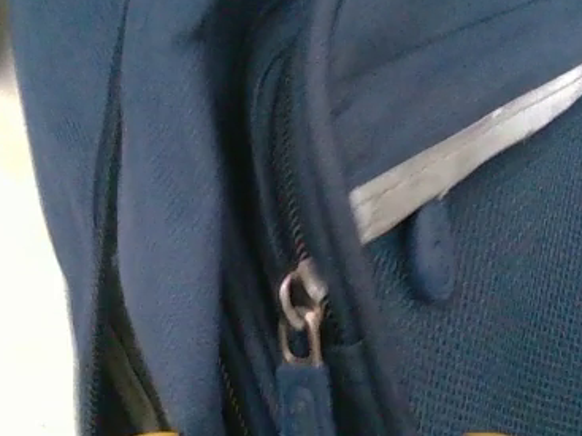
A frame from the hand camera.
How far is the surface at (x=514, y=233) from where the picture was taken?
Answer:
16.2 centimetres
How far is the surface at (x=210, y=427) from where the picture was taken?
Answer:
9.9 centimetres
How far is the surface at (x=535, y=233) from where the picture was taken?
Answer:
16.5 centimetres
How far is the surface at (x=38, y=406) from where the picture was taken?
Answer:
18.0 centimetres
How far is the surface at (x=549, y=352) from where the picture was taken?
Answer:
16.0 centimetres
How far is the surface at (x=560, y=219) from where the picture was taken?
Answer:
17.0 centimetres
